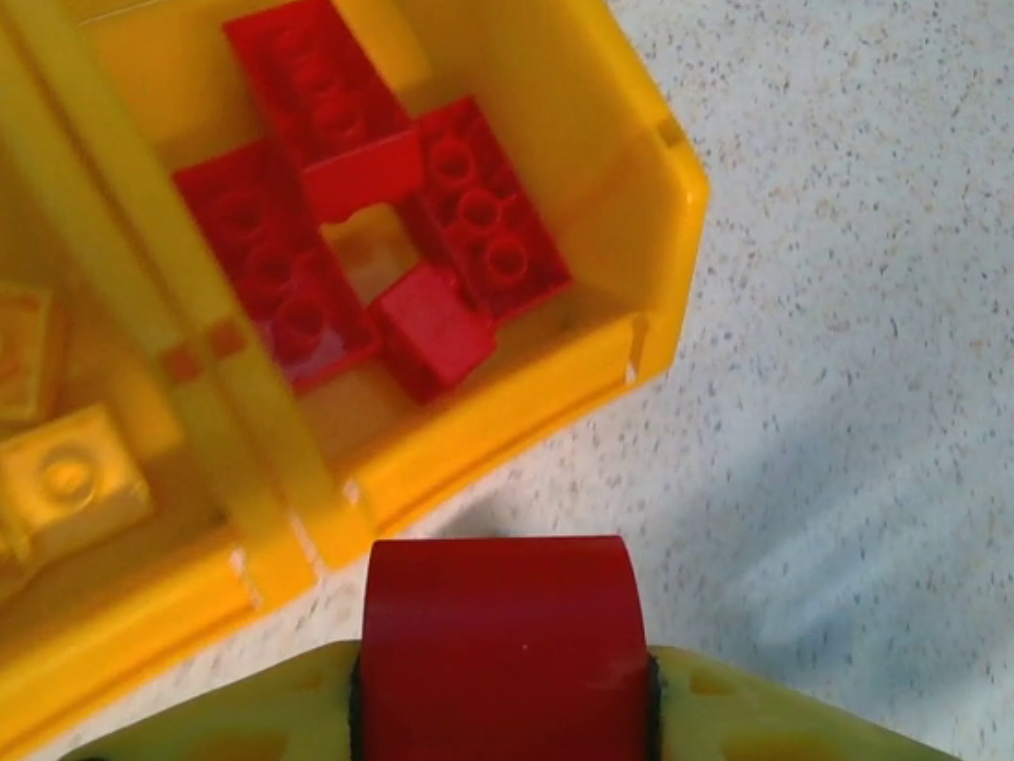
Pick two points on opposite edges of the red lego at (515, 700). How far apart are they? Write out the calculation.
Actual size: about 3.3 cm
Edge pixels: (357, 700), (654, 700)
Size in the image = 654 - 357 = 297 px
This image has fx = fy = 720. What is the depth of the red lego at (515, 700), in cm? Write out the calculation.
Distance = focal length * actual size / size in the image = 720 * 3.3 / 297 = 8.0 cm
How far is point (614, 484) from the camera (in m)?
0.24
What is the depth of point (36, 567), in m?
0.18
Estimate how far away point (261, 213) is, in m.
0.19
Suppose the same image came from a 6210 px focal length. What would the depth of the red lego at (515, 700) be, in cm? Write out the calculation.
Distance = focal length * actual size / size in the image = 6210 * 3.3 / 297 = 69.0 cm
